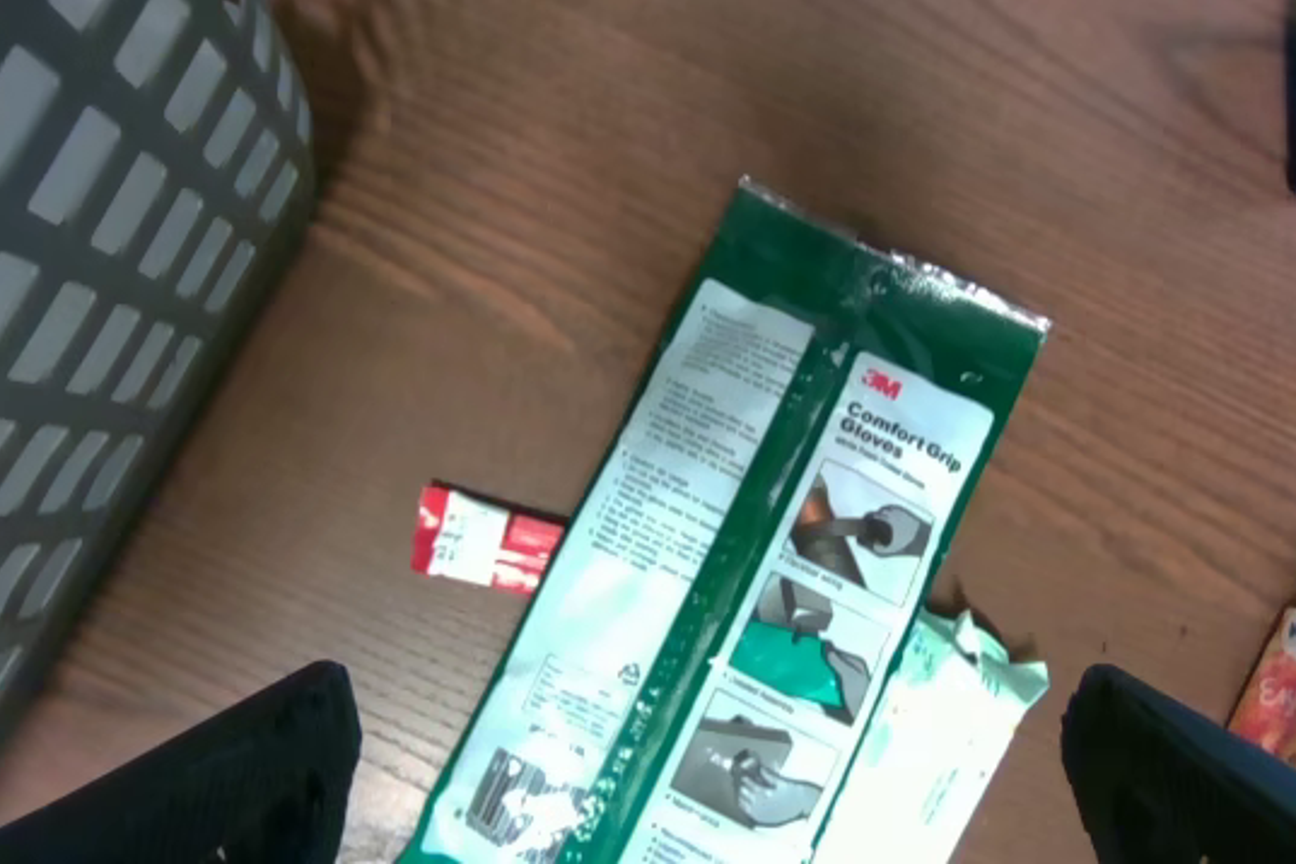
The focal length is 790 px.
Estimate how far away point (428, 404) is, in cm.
31.5
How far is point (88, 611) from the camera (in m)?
0.29
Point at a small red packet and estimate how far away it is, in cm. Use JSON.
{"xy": [488, 541], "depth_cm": 30.9}
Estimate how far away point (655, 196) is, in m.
0.34
